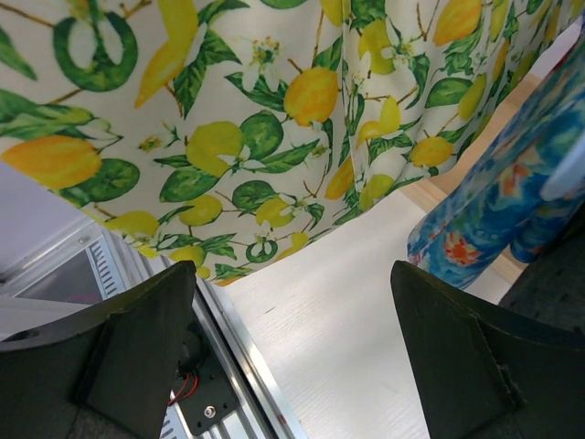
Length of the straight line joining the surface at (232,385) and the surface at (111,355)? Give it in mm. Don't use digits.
Four hundred seventeen millimetres.
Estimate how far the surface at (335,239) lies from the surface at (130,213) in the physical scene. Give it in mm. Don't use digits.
Three hundred ninety-five millimetres.
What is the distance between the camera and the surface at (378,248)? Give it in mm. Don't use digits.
Four hundred ninety-seven millimetres.
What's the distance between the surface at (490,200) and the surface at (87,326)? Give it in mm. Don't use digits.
One hundred sixty millimetres.
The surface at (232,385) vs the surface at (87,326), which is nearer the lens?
The surface at (87,326).
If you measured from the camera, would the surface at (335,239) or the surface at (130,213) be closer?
The surface at (130,213).
